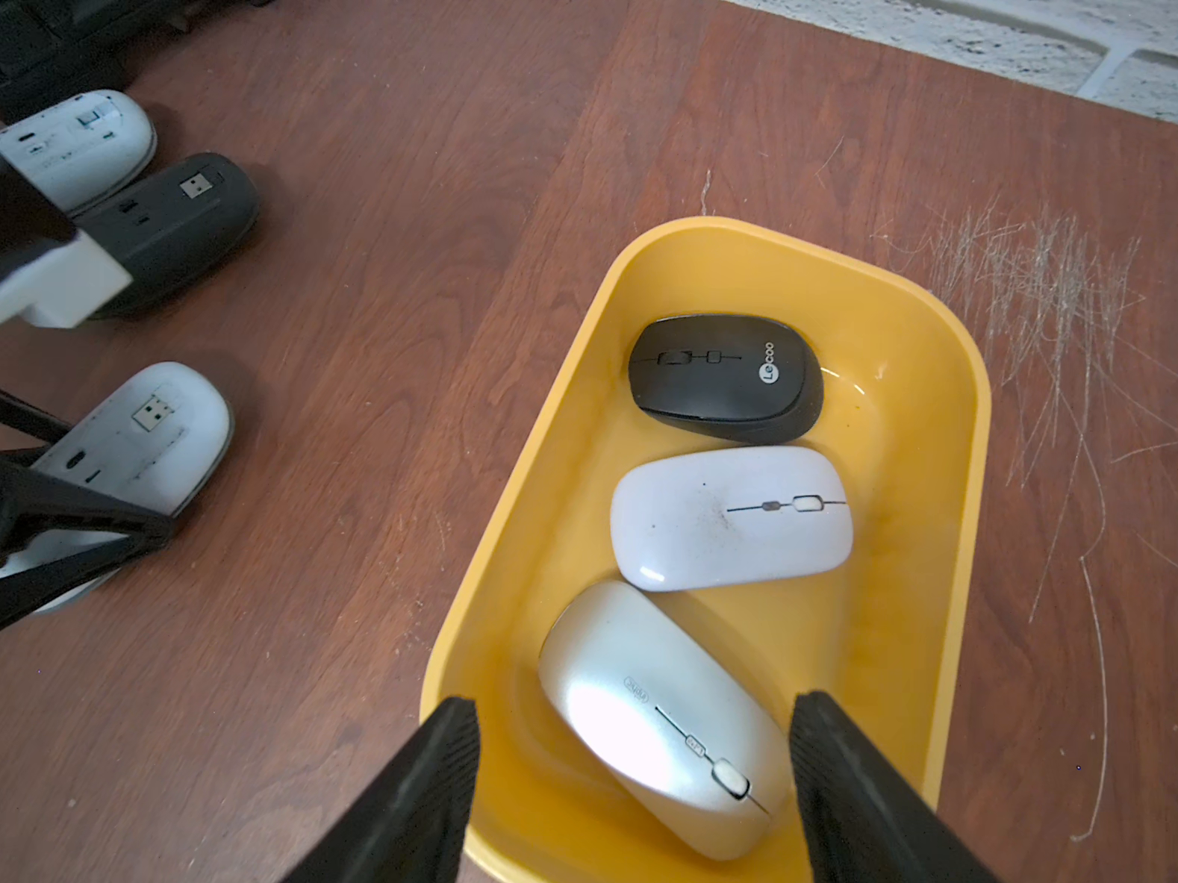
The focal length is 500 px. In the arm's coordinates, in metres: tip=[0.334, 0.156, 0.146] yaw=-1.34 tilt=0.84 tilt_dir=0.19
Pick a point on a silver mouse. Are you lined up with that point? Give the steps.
Silver mouse: pixel (661, 714)
Spot straight below the gripper: (628, 687)
Offset right in the image ≈ 0.013 m
Offset up in the image ≈ -0.009 m
Image right, in the arm's axes = (cos(yaw), sin(yaw)) = (cos(-1.34), sin(-1.34)) = (0.229, -0.973)
Image up, in the arm's axes = (-sin(yaw), cos(yaw)) = (0.973, 0.229)
Move = offset right × image right + offset up × image up = 0.013 × (0.229, -0.973) + (-0.009) × (0.973, 0.229) = (-0.006, -0.015) m
New position = tip + move = (0.334, 0.156) + (-0.006, -0.015) = (0.328, 0.141) m
Length of the move = √((-0.006)² + (-0.015)²) = 0.016 m
Lined up (within 0.02 m)? 0.016 < 0.02, so yes
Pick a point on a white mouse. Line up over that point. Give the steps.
White mouse: pixel (729, 514)
Spot straight below the gripper: (628, 687)
Offset right in the image ≈ 0.044 m
Offset up in the image ≈ 0.066 m
Image right, in the arm's axes = (cos(yaw), sin(yaw)) = (cos(-1.34), sin(-1.34)) = (0.229, -0.973)
Image up, in the arm's axes = (-sin(yaw), cos(yaw)) = (0.973, 0.229)
Move = offset right × image right + offset up × image up = 0.044 × (0.229, -0.973) + 0.066 × (0.973, 0.229) = (0.074, -0.028) m
New position = tip + move = (0.334, 0.156) + (0.074, -0.028) = (0.408, 0.128) m
Length of the move = √(0.074² + (-0.028)²) = 0.079 m
Lined up before moving (within 0.02 m)? 0.079 ≥ 0.02, so no
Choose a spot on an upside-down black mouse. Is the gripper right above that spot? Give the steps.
Upside-down black mouse: pixel (170, 224)
Spot straight below the gripper: (628, 687)
Offset right in the image ≈ -0.245 m
Offset up in the image ≈ 0.208 m
Image right, in the arm's axes = (cos(yaw), sin(yaw)) = (cos(-1.34), sin(-1.34)) = (0.229, -0.973)
Image up, in the arm's axes = (-sin(yaw), cos(yaw)) = (0.973, 0.229)
Move = offset right × image right + offset up × image up = -0.245 × (0.229, -0.973) + 0.208 × (0.973, 0.229) = (0.146, 0.286) m
New position = tip + move = (0.334, 0.156) + (0.146, 0.286) = (0.480, 0.442) m
Length of the move = √(0.146² + 0.286²) = 0.321 m
Lined up (within 0.02 m)? 0.321 ≥ 0.02, so no
